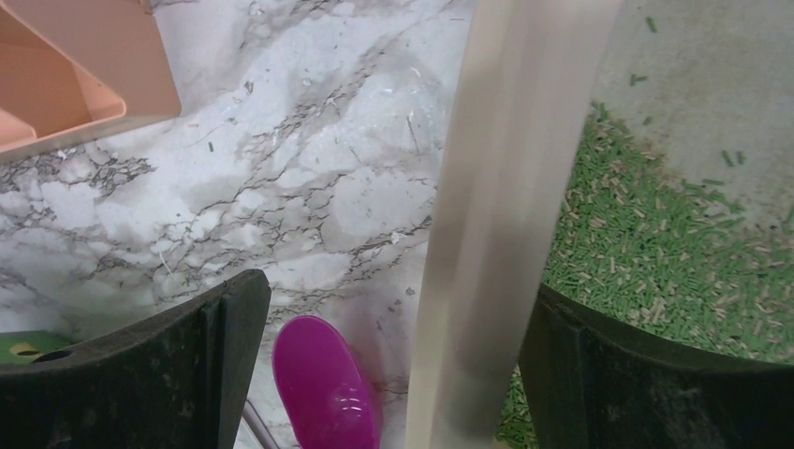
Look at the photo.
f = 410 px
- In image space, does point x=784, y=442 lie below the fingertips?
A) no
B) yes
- B)
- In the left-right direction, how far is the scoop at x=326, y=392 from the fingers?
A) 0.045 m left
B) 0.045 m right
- A)
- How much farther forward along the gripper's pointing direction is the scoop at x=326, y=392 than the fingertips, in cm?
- 1.1 cm.
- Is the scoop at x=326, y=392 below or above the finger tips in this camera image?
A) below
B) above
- A)
